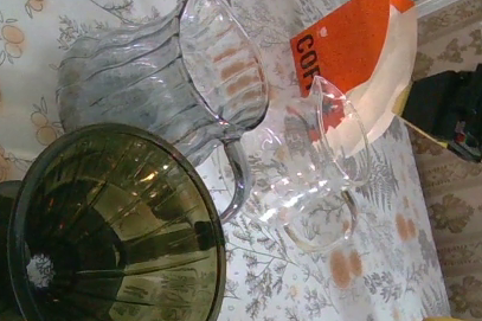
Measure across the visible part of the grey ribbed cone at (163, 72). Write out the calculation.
Real size ≈ 11.6 cm
Edge pixels: (90, 32), (258, 125)
Size in the image = √((258 − 90)² + (125 − 32)²) = 192 px
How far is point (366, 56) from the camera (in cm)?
46.1
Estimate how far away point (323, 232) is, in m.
0.48
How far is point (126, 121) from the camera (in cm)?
24.2
